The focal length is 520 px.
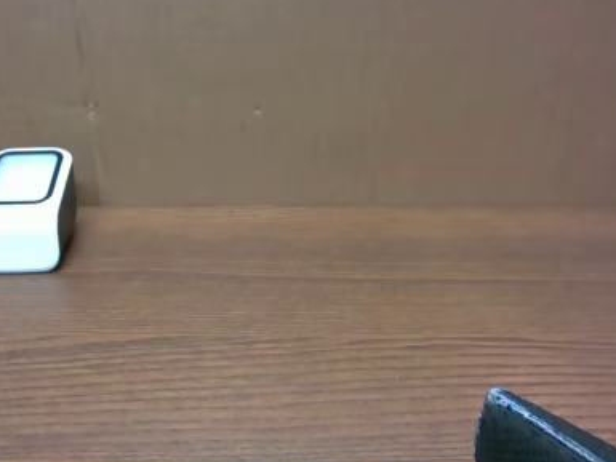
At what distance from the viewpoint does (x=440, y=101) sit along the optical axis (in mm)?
619

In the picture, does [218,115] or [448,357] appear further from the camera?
[218,115]

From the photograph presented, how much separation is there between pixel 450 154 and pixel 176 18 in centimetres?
35.2

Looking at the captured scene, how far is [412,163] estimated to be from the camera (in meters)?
0.648

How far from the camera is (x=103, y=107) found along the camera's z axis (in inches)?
22.54

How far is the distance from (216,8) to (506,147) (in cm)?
37.2

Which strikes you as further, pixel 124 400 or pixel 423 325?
pixel 423 325

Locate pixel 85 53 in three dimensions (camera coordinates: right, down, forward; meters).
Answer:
(-0.247, -0.198, 0.544)

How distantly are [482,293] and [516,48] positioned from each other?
28.6cm

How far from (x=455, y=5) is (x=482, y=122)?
5.34 inches

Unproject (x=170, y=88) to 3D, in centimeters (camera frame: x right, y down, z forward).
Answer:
(-15.7, -16.2, 57.3)

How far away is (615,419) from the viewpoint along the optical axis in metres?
0.362

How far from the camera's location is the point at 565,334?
443mm

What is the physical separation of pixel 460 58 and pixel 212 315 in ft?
1.297

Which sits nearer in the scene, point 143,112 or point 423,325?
point 423,325

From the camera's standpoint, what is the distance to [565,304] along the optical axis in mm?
483

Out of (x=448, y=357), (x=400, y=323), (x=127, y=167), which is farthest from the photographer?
(x=127, y=167)

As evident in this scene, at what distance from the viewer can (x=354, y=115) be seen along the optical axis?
0.613m

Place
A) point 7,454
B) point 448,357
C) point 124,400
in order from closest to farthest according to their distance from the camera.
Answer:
point 7,454
point 124,400
point 448,357

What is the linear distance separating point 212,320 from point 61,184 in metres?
0.213

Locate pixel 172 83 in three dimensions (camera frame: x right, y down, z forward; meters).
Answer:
(-0.154, -0.167, 0.571)

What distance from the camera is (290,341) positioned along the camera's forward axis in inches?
16.01

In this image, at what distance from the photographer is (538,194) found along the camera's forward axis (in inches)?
27.01
